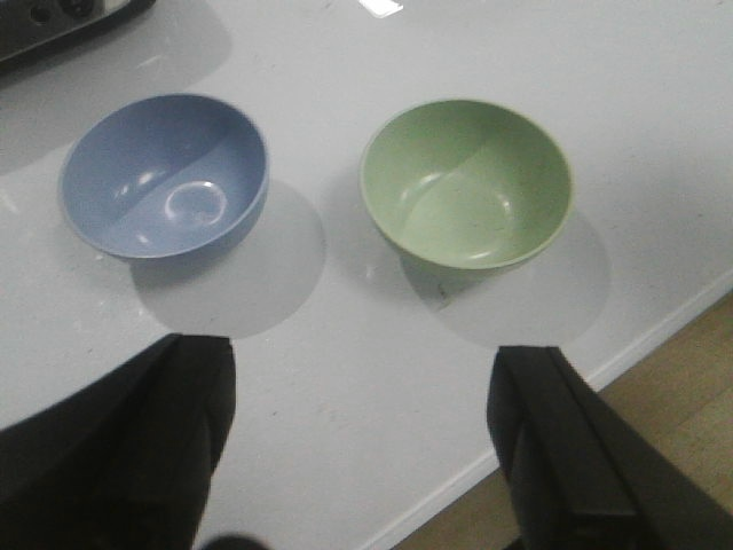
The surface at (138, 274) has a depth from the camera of 14.9 inches.
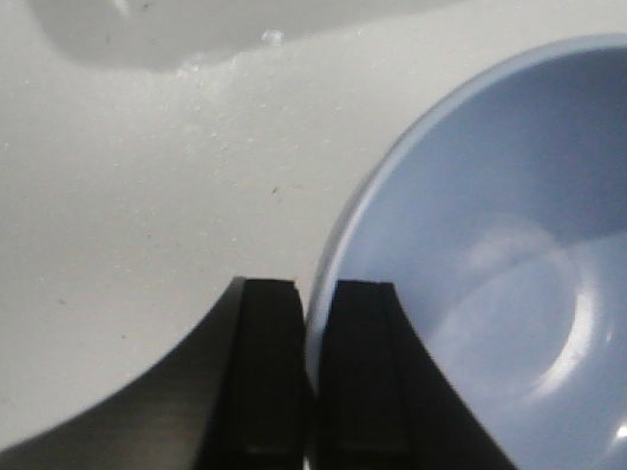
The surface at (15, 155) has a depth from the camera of 10.2 inches.
